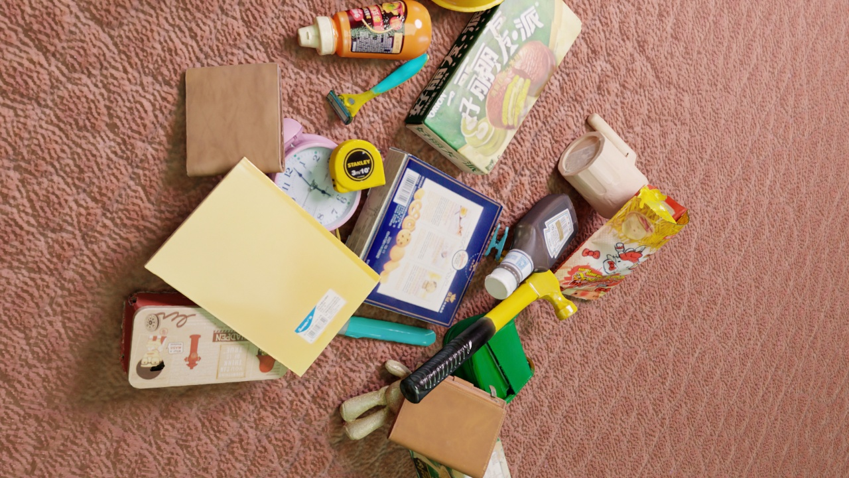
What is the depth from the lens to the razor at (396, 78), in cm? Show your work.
Edges: (340, 118), (427, 53)
True size parallel to the image plane ≈ 12.8 cm
Size in the image = √((427 − 340)² + (118 − 53)²) = 109 px
Focal length ≈ 610 px
Distance = focal length × true size / size in the image = 610 × 12.8 / 109 = 71.6 cm
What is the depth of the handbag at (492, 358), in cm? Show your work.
Edges: (471, 316), (509, 403)
True size parallel to the image plane ≈ 13.4 cm
Size in the image = √((509 − 471)² + (403 − 316)²) = 95 px
Distance = focal length × true size / size in the image = 610 × 13.4 / 95 = 86.0 cm
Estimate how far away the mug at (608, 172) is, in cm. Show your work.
Edges: (587, 120), (648, 184)
True size parallel to the image plane ≈ 12.8 cm
Size in the image = √((648 − 587)² + (184 − 120)²) = 88 px
Distance = focal length × true size / size in the image = 610 × 12.8 / 88 = 88.7 cm
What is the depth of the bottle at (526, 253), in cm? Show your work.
Edges: (569, 197), (494, 297)
True size parallel to the image plane ≈ 16.9 cm
Size in the image = √((569 − 494)² + (297 − 197)²) = 125 px
Distance = focal length × true size / size in the image = 610 × 16.9 / 125 = 82.5 cm
